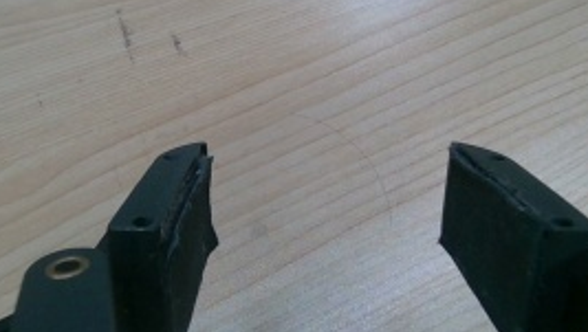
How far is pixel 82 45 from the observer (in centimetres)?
21.6

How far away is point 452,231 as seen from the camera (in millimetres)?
105

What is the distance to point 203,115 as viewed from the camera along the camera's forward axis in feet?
0.61

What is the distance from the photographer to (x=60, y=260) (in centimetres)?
7.0

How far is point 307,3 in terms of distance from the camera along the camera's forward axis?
220mm

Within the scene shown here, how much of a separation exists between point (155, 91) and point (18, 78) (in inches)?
2.59

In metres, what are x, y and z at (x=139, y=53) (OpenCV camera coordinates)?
(-0.069, -0.050, 0.209)

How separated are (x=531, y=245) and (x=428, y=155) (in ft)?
0.32

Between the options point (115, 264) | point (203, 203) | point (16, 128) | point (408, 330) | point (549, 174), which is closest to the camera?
point (115, 264)

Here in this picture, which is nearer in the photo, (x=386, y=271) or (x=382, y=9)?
(x=386, y=271)

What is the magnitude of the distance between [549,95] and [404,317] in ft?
0.34

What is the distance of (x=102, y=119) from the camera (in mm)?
190

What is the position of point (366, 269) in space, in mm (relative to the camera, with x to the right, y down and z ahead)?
(22, 32, 149)

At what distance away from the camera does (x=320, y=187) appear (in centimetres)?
16.6

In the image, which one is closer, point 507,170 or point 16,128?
point 507,170

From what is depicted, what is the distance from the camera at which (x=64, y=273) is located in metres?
0.07

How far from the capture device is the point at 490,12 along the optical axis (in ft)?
0.68

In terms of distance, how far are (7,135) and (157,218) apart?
5.97 inches

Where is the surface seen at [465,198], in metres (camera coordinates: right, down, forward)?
(0.034, 0.006, 0.095)

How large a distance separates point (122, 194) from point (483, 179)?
0.13 meters

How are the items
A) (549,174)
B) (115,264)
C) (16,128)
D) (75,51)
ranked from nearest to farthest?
(115,264)
(549,174)
(16,128)
(75,51)

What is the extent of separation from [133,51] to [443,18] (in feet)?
0.45

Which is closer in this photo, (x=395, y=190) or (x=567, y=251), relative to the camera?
(x=567, y=251)
